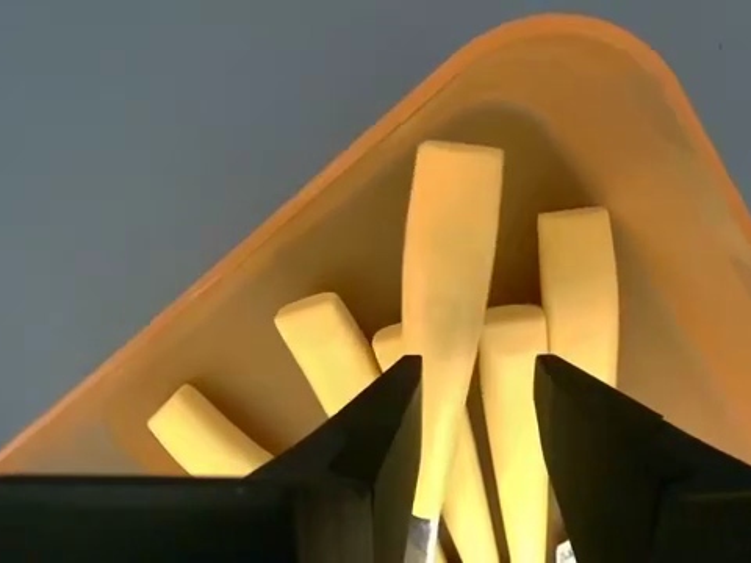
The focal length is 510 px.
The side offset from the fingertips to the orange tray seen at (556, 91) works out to 20mm right.
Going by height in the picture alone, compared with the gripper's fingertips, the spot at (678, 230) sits higher.
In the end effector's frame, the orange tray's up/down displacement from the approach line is 58mm up.
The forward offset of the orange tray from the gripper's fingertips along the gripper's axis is 32mm.
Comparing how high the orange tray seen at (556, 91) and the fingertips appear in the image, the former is higher.
